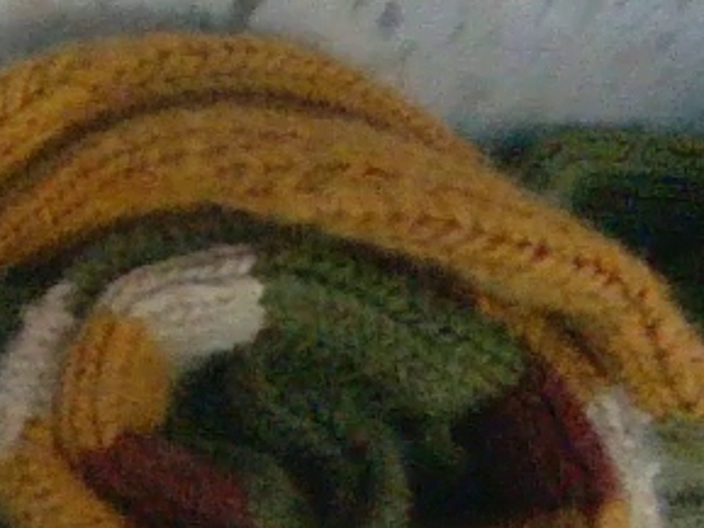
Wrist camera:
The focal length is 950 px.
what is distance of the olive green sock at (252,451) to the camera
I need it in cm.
6.6
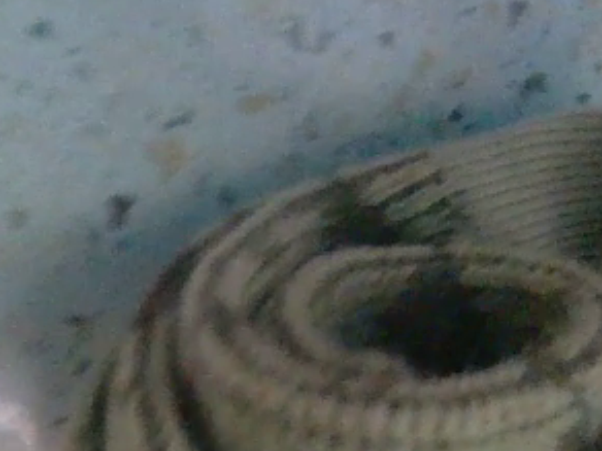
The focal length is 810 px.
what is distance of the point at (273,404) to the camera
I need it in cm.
5.5
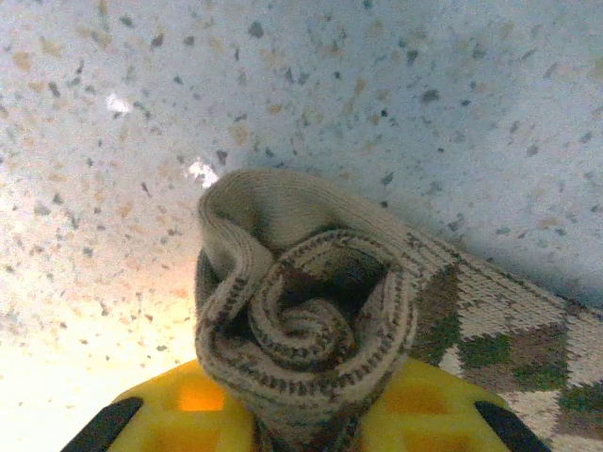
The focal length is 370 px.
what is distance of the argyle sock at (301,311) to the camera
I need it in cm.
7.5
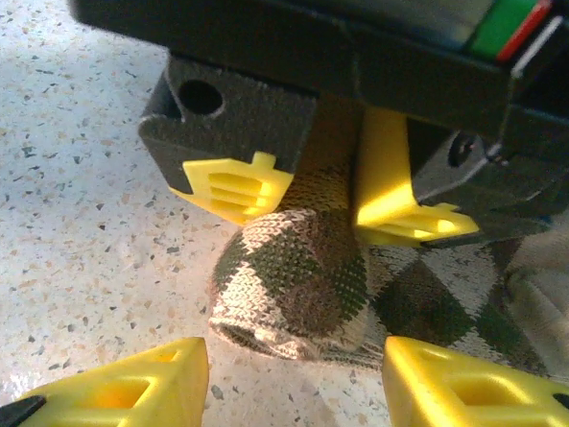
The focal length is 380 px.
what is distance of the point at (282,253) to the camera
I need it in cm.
8.6
